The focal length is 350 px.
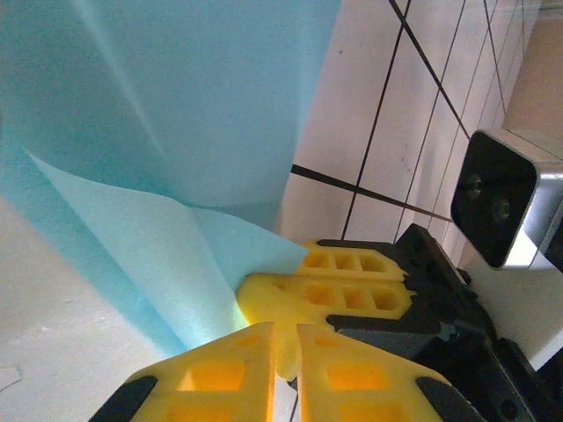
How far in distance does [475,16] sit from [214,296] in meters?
0.336

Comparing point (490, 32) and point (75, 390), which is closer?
point (75, 390)

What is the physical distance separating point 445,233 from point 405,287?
0.364 meters

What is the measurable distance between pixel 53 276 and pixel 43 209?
17 millimetres

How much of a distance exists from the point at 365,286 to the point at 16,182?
0.113m

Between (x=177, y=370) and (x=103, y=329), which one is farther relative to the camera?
(x=103, y=329)

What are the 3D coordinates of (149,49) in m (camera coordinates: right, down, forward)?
(-0.034, -0.043, 0.090)

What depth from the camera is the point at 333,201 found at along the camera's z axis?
19.0cm

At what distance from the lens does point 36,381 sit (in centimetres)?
8.9

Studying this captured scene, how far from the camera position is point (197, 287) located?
12.4cm

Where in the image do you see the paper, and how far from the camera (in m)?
(176, 132), 0.103 m

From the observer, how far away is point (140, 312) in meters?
0.109

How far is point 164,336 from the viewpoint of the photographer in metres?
0.120

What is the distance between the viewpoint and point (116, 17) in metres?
0.082

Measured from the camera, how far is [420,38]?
0.225 m

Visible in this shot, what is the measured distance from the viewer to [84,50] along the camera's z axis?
0.257 feet

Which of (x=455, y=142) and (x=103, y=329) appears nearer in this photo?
(x=103, y=329)

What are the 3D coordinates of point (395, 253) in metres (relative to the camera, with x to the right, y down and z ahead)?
(0.052, 0.018, 0.155)
